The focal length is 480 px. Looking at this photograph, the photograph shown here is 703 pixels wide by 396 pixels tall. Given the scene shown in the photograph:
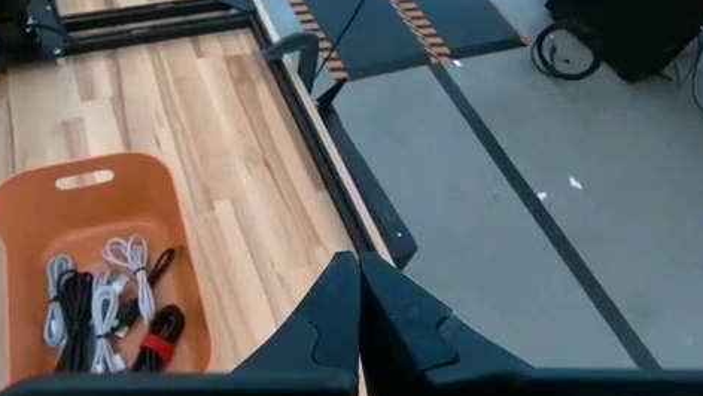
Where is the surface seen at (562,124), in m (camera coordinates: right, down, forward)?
(0.924, -0.327, 2.212)

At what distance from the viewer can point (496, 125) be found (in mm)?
2122

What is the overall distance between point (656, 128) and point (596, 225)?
0.731m

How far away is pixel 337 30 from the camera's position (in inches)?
88.35

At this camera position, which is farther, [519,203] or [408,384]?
[519,203]

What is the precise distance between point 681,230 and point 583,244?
472mm

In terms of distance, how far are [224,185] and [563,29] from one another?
2331 millimetres

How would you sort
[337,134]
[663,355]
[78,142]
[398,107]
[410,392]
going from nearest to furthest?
[410,392], [78,142], [337,134], [663,355], [398,107]

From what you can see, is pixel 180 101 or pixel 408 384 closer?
pixel 408 384

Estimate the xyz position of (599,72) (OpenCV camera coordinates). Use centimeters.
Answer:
(121.7, -62.3, 247.6)

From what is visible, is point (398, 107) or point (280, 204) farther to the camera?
point (398, 107)

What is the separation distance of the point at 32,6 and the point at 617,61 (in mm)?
2556

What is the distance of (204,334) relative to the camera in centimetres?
52.7

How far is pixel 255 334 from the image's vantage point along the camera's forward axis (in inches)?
22.18

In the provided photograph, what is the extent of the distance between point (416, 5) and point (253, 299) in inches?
88.36

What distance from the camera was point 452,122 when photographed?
2.078 m

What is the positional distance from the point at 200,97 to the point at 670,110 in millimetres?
2448

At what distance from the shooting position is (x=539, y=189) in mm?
1979

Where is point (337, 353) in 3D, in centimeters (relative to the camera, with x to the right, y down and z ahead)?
(-0.2, 2.0, 6.3)

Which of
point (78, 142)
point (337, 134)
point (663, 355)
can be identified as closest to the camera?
point (78, 142)

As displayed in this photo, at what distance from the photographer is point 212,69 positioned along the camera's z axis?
2.531 ft

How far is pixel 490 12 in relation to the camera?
2.574 metres

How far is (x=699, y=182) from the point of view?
2.196 meters
